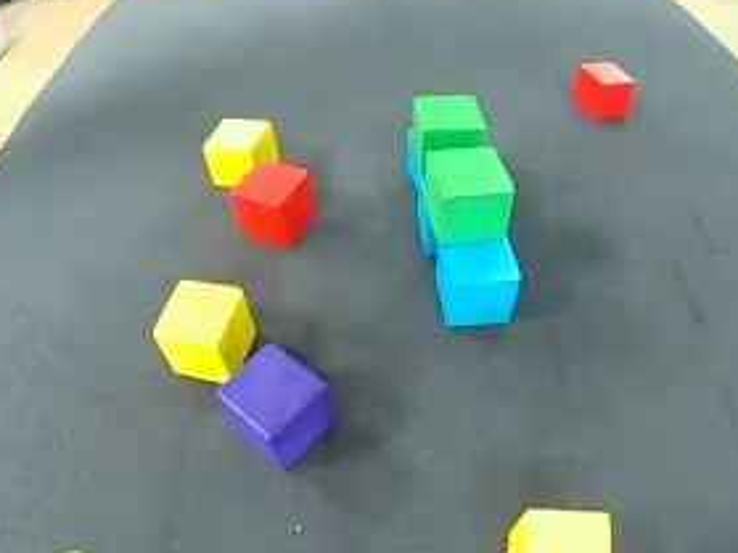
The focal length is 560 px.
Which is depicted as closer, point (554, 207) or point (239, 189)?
point (239, 189)

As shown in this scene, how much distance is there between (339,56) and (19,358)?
1.044ft

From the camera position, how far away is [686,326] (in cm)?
24.2

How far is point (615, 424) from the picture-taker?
21.1cm

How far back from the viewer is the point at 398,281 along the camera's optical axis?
0.870 ft

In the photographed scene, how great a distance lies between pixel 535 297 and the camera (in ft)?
0.839

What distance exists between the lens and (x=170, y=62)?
1.463 feet

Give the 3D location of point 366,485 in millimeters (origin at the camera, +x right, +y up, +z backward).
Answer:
(0, -78, -200)

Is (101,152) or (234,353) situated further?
(101,152)

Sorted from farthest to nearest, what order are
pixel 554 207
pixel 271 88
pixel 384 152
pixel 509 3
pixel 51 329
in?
pixel 509 3 → pixel 271 88 → pixel 384 152 → pixel 554 207 → pixel 51 329

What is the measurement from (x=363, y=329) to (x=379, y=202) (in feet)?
0.278

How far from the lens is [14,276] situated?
0.285 meters

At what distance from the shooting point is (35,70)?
2.343 meters

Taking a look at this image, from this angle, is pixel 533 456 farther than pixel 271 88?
No

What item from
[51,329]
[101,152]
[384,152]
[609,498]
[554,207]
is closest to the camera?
[609,498]

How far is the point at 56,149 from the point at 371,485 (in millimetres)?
343

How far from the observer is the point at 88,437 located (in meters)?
0.215

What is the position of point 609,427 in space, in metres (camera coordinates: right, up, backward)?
(0.101, -0.059, -0.211)

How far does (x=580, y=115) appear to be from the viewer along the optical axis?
360mm

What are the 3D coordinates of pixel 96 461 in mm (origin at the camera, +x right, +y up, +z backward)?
(-115, -76, -207)

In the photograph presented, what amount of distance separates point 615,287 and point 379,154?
0.155 meters

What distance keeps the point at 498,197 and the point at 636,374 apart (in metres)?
0.099

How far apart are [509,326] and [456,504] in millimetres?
86
